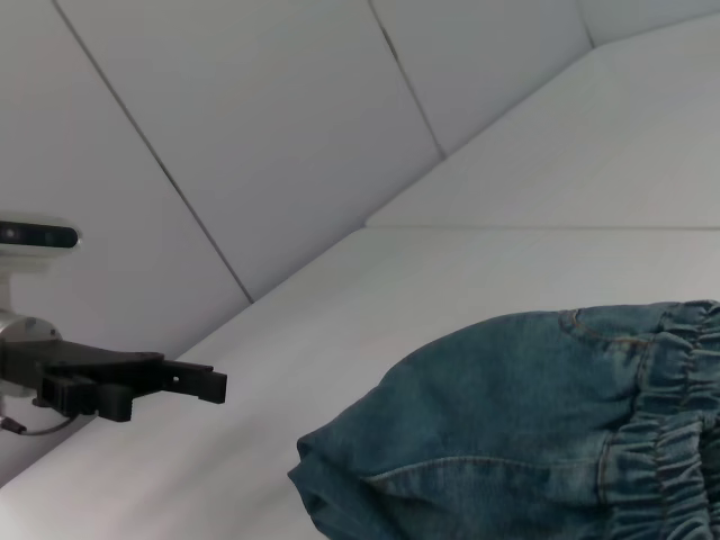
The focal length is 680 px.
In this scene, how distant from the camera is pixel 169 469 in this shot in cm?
63.4

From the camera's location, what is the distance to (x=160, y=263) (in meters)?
0.88

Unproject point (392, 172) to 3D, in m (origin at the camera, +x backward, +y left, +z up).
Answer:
(-1.020, -0.037, 0.149)

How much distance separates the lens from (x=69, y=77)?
0.80m

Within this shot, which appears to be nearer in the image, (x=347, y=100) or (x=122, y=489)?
(x=122, y=489)

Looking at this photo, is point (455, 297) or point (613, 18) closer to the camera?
point (455, 297)

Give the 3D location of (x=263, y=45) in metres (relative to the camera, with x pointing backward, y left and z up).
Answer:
(-0.893, 0.135, 0.295)

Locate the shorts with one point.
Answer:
[507, 450]

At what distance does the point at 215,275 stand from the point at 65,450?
27.7cm

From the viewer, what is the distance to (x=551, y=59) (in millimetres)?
1135

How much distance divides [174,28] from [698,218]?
2.068 feet

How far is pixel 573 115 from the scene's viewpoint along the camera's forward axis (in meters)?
0.95

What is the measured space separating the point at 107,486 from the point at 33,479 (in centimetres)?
17.7

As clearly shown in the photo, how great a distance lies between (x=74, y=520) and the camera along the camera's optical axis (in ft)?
2.10

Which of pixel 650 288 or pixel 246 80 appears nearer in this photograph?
pixel 650 288

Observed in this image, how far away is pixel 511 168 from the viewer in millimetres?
890

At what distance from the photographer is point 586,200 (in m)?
0.69

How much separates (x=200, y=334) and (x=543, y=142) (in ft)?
1.73
